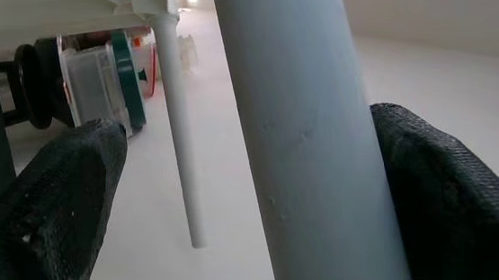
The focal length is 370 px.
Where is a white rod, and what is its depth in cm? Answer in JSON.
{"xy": [328, 215], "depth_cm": 6.7}
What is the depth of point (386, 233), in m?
0.07
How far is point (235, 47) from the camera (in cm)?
7.3
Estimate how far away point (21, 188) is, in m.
0.07
